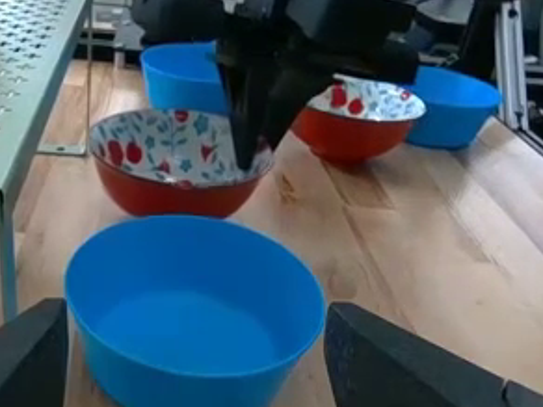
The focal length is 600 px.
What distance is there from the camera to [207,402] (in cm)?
25.2

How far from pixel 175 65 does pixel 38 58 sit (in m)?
0.378

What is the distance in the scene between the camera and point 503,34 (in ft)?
2.767

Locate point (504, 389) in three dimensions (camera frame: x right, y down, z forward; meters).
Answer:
(0.028, 0.023, 0.079)

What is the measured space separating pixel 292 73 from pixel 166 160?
0.393 feet

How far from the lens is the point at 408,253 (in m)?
0.453

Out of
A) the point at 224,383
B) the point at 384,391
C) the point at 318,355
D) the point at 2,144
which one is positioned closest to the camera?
the point at 384,391

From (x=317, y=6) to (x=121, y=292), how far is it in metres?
0.177

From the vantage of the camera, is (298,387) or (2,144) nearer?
(2,144)

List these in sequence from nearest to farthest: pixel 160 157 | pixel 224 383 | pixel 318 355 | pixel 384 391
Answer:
pixel 384 391 < pixel 224 383 < pixel 318 355 < pixel 160 157

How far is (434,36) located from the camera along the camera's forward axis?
898mm

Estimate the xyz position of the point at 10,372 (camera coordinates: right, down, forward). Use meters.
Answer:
(-0.032, 0.021, 0.069)

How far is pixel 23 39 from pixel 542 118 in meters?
0.817

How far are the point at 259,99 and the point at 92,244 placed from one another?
14.2 cm

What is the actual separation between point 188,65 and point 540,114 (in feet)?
1.767

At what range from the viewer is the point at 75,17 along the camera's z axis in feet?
1.086

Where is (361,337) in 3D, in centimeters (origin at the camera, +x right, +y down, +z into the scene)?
(1.3, 2.1, 9.6)

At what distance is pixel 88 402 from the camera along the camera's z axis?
271mm

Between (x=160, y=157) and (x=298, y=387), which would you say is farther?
(x=160, y=157)

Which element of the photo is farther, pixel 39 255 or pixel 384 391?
pixel 39 255

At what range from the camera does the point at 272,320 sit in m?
0.319

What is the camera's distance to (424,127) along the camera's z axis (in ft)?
2.041

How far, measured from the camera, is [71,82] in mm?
638
